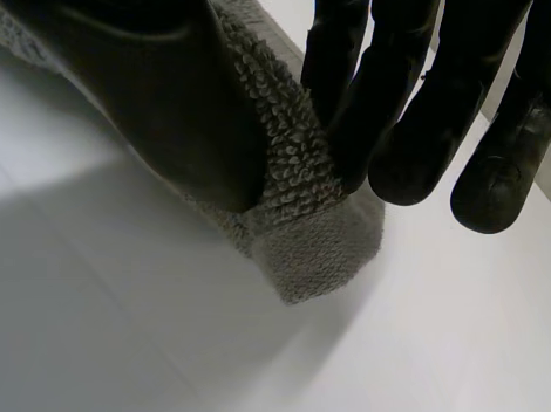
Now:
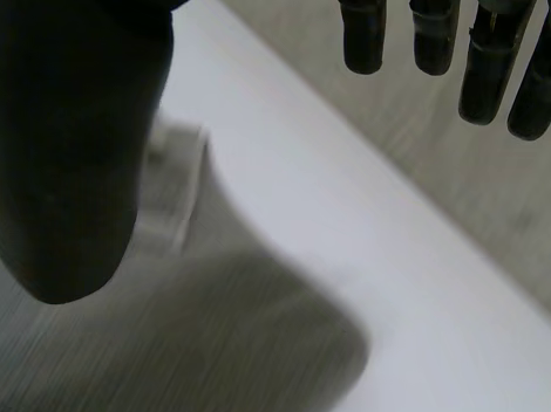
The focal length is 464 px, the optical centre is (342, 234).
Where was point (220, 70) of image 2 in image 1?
out of view
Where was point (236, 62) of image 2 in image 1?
out of view
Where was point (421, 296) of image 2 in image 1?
out of view
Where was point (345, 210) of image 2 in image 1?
out of view
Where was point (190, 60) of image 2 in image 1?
out of view
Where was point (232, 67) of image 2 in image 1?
out of view
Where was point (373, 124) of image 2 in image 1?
out of view
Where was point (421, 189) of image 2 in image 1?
out of view
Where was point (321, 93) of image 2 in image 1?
out of view
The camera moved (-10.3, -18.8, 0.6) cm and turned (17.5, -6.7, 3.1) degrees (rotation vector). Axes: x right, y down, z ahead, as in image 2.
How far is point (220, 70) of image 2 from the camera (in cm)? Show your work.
Match in image 1: out of view, so can't triangulate
Estimated depth ≈ 60.4 cm
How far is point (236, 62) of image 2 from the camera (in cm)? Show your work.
Match in image 1: out of view, so can't triangulate
Estimated depth ≈ 64.7 cm
